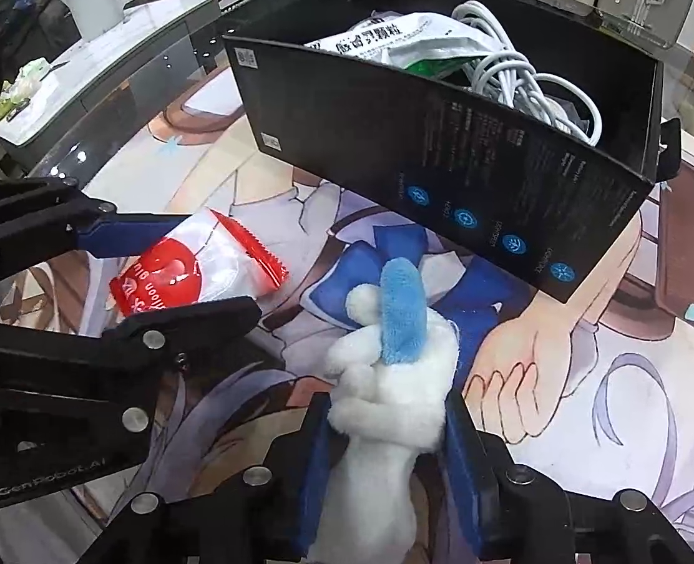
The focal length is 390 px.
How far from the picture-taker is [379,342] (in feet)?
0.367

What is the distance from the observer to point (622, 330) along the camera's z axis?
128 mm

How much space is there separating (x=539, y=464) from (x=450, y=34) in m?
0.177

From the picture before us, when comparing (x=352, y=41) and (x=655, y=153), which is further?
(x=352, y=41)

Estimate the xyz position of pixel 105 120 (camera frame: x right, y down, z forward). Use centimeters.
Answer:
(-23.2, -15.6, 28.8)

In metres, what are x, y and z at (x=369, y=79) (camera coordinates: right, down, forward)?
(0.006, -0.068, 0.115)

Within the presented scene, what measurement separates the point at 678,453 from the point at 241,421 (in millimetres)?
175

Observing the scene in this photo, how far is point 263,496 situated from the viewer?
0.071 meters

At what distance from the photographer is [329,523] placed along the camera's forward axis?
93 mm

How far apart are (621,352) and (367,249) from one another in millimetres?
115

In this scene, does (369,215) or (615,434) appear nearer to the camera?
(615,434)

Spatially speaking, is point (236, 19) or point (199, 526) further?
point (236, 19)

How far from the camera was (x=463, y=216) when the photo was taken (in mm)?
140

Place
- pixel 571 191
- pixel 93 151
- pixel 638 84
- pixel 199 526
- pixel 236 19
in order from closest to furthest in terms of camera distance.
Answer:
pixel 199 526
pixel 571 191
pixel 638 84
pixel 93 151
pixel 236 19

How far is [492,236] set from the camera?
138 millimetres

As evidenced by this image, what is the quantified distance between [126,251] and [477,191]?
0.139 metres

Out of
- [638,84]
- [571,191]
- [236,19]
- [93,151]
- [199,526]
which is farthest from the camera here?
[236,19]

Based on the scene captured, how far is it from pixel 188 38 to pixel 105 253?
33.6 cm

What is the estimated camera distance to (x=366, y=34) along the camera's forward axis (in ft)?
0.507

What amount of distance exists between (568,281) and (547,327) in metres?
0.020

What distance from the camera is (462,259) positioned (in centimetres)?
15.3

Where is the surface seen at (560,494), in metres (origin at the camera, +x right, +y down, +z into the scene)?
(0.043, 0.044, 0.061)

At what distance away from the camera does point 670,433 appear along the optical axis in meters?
0.104
